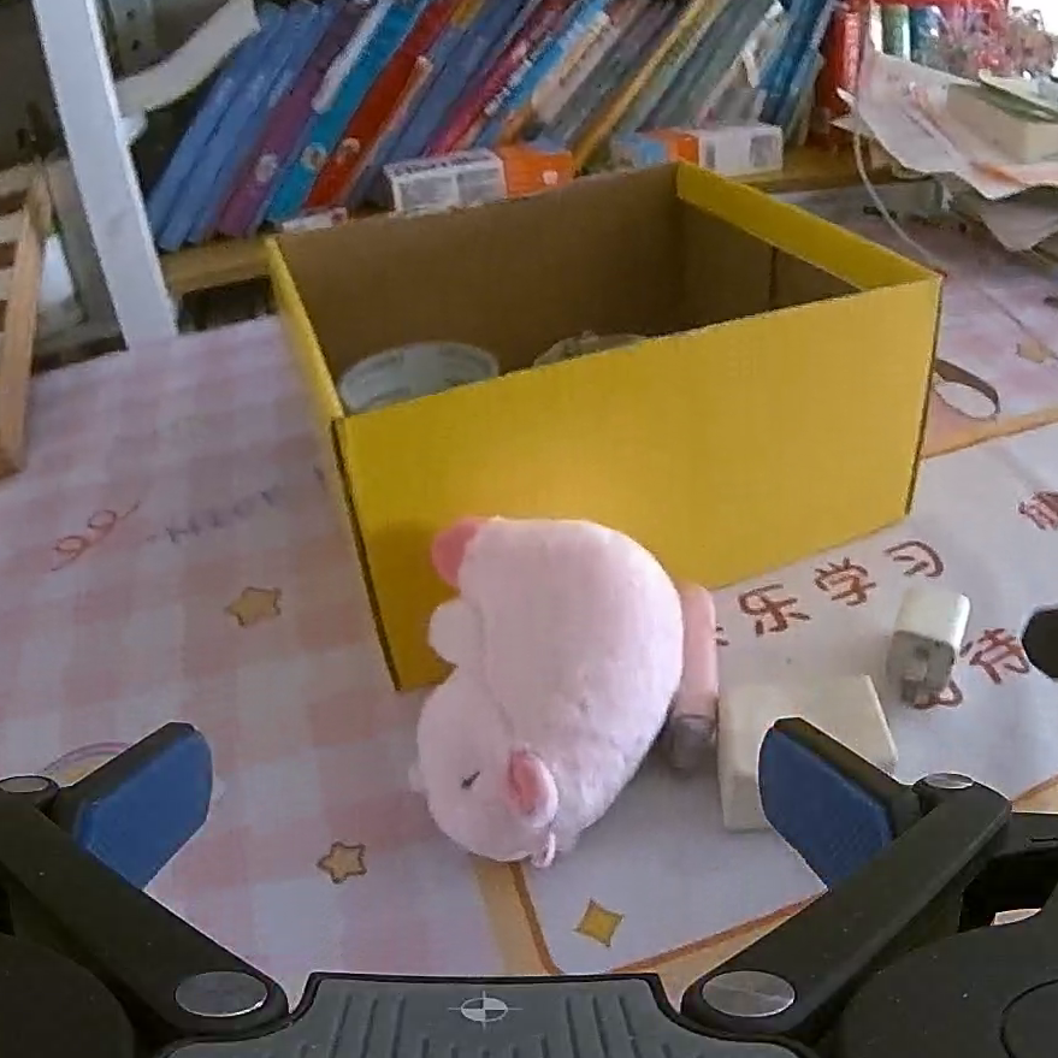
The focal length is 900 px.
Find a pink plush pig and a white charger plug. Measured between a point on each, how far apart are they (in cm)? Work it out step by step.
Pink plush pig: pixel (556, 669), depth ≈ 25.3 cm
White charger plug: pixel (924, 639), depth ≈ 28.8 cm
Offset across the image ≈ 13.4 cm
Depth offset = 28.8 − 25.3 = 3.5 cm
Straight-line distance = √(offset across the image² + depth offset²) = √(13.4² + 3.5²) = 13.8 cm
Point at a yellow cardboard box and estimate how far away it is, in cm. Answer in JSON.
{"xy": [631, 431], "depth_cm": 29.9}
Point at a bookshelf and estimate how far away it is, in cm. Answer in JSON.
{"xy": [485, 43], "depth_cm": 66.8}
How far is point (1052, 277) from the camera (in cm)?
59.6
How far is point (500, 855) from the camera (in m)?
0.251
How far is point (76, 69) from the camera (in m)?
0.528
